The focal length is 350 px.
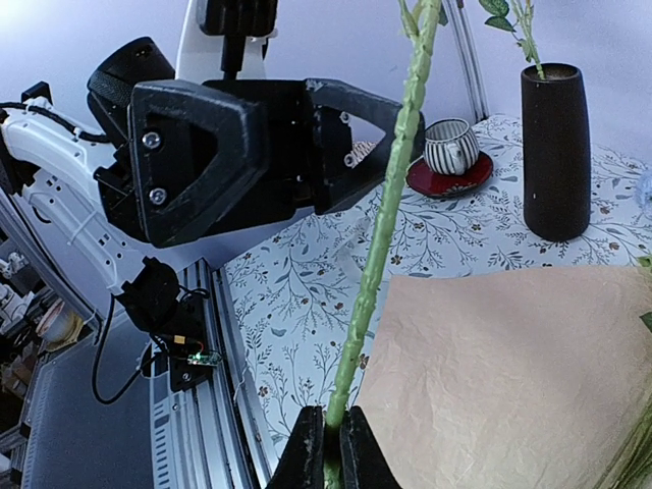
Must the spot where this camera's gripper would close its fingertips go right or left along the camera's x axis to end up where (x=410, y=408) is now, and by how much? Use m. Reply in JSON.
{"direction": "right", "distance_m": 0.079}

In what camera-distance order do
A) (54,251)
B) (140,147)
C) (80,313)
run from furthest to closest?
(80,313) → (54,251) → (140,147)

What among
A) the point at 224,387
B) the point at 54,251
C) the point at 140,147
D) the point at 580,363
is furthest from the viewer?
the point at 54,251

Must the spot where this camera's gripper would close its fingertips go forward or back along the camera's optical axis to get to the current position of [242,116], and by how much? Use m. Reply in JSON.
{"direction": "back", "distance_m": 0.019}

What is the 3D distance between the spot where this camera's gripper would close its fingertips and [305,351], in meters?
0.34

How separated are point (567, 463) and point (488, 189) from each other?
42.3 cm

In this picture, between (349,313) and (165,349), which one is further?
(165,349)

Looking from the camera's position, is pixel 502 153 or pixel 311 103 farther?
pixel 502 153

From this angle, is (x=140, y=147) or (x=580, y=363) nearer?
(x=140, y=147)

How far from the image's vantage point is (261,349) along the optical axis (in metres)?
0.44

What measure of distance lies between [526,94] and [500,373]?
292 millimetres

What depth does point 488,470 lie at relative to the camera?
0.759 ft

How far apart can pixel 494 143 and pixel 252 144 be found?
673 millimetres

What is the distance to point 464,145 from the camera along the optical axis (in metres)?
0.52

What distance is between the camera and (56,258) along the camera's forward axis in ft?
1.85

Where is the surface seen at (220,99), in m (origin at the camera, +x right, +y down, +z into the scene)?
(-0.028, -0.037, 0.082)

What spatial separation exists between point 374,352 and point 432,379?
0.237ft

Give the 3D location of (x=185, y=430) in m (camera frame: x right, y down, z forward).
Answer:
(-0.180, 0.239, 0.372)

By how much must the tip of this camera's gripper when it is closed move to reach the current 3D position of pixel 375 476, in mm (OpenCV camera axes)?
(8, -5, -34)

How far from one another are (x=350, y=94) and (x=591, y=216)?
445mm

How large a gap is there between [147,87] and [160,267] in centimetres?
38.0

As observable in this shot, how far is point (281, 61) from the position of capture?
1.883 feet

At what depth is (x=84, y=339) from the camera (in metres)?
0.63

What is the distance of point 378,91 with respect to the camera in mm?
666

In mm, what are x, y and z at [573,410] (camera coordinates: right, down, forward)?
(223, 152, 234)

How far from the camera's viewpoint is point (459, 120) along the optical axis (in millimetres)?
554

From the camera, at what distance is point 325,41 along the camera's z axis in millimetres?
581
